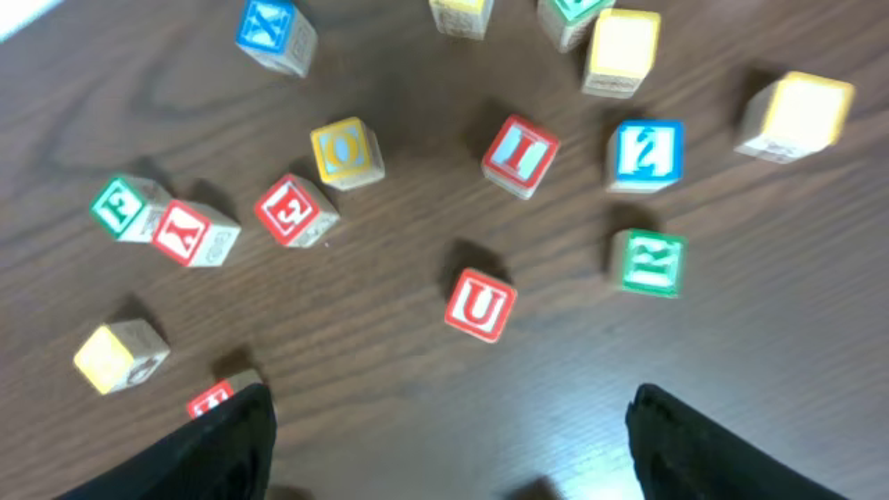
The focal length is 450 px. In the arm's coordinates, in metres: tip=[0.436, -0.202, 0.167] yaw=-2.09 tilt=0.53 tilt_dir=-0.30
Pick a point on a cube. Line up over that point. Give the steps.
Cube: at (275, 36)
Going straight down, the gripper lands at: (479, 332)
Gap right in the image ≈ -0.117 m
Gap up in the image ≈ 0.163 m
Image right, in the arm's axes = (cos(yaw), sin(yaw)) = (cos(-2.09), sin(-2.09)) = (-0.496, -0.868)
Image up, in the arm's axes = (-sin(yaw), cos(yaw)) = (0.868, -0.496)
Move = gap right * image right + gap up * image up = -0.117 * (-0.496, -0.868) + 0.163 * (0.868, -0.496) = (0.200, 0.021) m
Goal = tip + move = (0.436, -0.202) + (0.200, 0.021) = (0.636, -0.181) m
Length of the move = sqrt(0.200^2 + 0.021^2) = 0.201 m
Lined up to begin with (within 0.02 m)? 0.201 >= 0.02, so no
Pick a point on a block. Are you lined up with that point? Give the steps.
Block: at (795, 117)
Going straight down, the gripper lands at: (479, 332)
Gap right in the image ≈ 0.153 m
Gap up in the image ≈ 0.108 m
Image right, in the arm's axes = (cos(yaw), sin(yaw)) = (cos(-2.09), sin(-2.09)) = (-0.496, -0.868)
Image up, in the arm's axes = (-sin(yaw), cos(yaw)) = (0.868, -0.496)
Move = gap right * image right + gap up * image up = 0.153 * (-0.496, -0.868) + 0.108 * (0.868, -0.496) = (0.018, -0.186) m
Goal = tip + move = (0.436, -0.202) + (0.018, -0.186) = (0.454, -0.388) m
Length of the move = sqrt(0.018^2 + (-0.186)^2) = 0.187 m
Lined up (within 0.02 m)? 0.187 >= 0.02, so no
